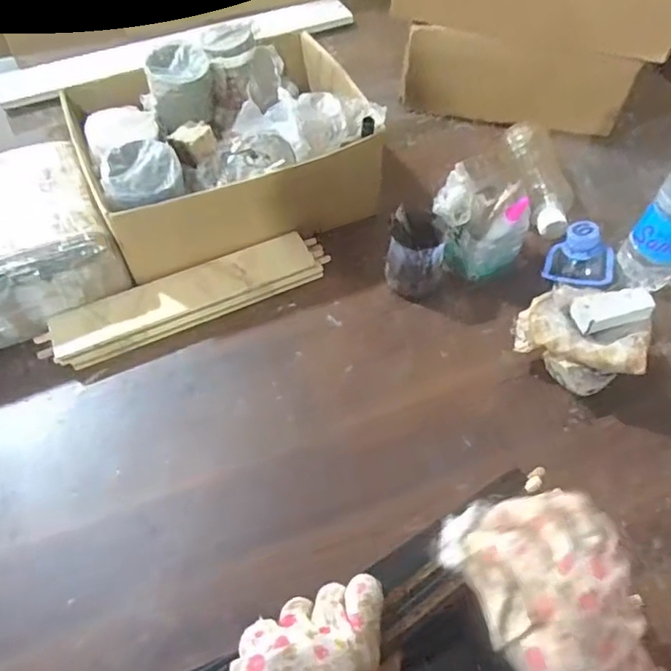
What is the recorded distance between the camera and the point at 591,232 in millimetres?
565

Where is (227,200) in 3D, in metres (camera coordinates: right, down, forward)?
(-0.116, -0.146, 0.594)

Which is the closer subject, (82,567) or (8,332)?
(82,567)

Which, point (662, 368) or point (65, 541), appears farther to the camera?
point (662, 368)

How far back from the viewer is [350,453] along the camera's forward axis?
543 mm

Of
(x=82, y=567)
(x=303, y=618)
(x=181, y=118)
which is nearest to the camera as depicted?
(x=303, y=618)

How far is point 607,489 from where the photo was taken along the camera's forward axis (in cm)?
49.9

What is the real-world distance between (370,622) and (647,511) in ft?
1.033

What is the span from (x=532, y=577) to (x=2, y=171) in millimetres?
621

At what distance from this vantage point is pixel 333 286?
0.646 metres

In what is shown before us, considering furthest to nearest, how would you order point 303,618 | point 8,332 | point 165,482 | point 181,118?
point 181,118
point 8,332
point 165,482
point 303,618

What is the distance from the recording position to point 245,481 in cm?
53.2

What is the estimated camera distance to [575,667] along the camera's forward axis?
0.933 ft

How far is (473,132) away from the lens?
787mm

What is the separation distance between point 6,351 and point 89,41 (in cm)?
70.9

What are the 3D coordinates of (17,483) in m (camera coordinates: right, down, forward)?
(-0.286, 0.133, 0.496)

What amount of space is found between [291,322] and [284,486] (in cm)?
17.7

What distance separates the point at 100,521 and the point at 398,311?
0.363m

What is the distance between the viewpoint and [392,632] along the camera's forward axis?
32.5 cm

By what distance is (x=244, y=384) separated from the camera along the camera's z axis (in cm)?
57.2

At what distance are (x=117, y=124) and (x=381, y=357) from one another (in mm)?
365

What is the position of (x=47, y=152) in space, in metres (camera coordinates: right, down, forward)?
(-0.315, -0.200, 0.604)

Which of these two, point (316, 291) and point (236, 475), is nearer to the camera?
point (236, 475)
